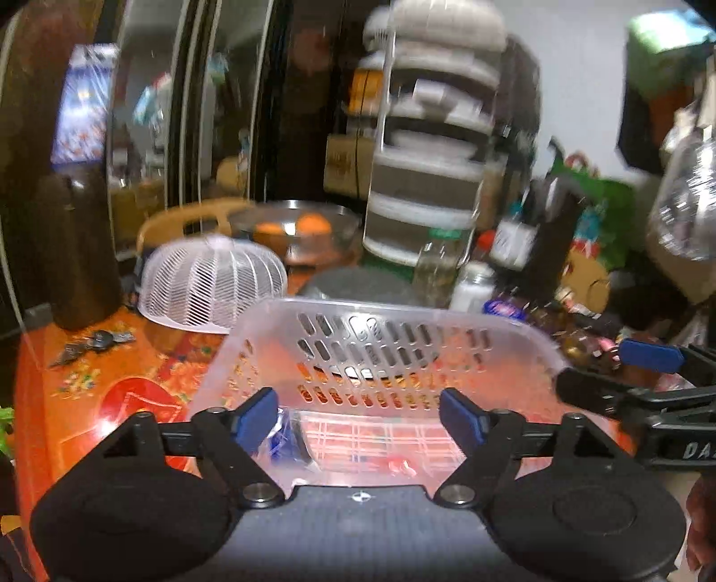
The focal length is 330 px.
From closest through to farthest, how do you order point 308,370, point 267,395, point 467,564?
1. point 467,564
2. point 267,395
3. point 308,370

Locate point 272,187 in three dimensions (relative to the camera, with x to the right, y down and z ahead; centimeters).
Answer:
(-33.2, -50.4, 119.7)

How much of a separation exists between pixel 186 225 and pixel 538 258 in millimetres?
802

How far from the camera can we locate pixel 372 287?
0.496m

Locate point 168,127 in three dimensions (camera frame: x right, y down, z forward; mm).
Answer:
(-595, -597, 799)

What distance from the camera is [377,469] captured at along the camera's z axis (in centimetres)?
28.8

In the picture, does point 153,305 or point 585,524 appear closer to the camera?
point 585,524

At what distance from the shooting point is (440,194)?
0.587 metres

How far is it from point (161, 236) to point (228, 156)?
168.3 cm

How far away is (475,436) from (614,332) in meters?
0.588

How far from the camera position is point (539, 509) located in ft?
0.162

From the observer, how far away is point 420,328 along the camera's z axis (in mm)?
317

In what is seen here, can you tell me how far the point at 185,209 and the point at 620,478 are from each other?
90.6 cm

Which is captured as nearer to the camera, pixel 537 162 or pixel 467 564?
pixel 467 564

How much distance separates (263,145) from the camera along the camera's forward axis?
1077 millimetres

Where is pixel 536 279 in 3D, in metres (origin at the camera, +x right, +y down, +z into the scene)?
(0.309, -0.066, 0.517)

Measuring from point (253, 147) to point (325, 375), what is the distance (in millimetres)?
1047

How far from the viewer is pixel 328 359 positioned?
0.326 meters

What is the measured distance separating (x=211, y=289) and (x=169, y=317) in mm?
67

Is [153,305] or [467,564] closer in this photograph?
[467,564]

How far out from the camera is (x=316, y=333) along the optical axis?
316mm

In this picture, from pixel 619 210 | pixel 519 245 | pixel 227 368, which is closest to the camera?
pixel 227 368

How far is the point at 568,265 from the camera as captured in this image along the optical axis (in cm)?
88.3
